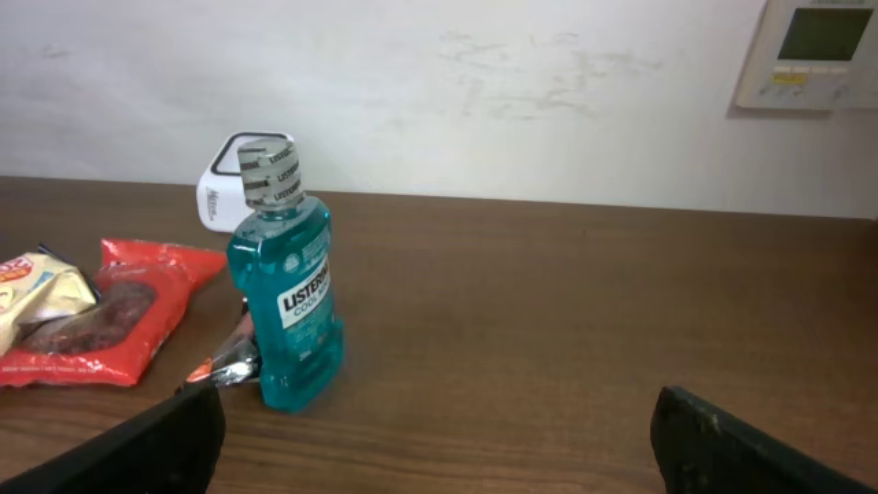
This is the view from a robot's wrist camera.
- Give me the range from the camera to the packet near x=92, y=347.
- 30.8 centimetres
- How far does the packet near x=92, y=347 sit to either side of the jaws?
- 24.0 centimetres left
